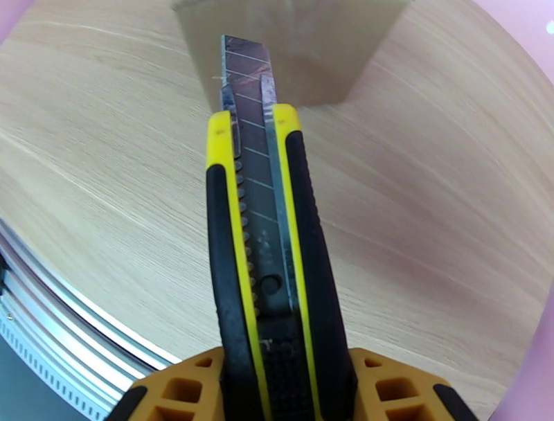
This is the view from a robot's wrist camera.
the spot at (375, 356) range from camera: 7.8cm
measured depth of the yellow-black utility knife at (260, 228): 8.1cm
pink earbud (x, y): not in this picture
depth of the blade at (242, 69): 9.2cm
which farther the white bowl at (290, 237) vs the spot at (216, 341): not visible
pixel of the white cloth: white cloth not found
